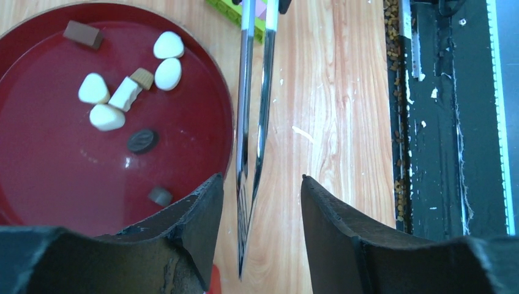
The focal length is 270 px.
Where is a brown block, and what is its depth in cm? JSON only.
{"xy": [82, 33], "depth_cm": 30.4}
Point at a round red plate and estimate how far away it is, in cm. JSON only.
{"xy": [55, 165], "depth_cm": 30.0}
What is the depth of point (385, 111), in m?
0.332
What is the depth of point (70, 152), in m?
0.303
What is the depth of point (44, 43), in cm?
31.7
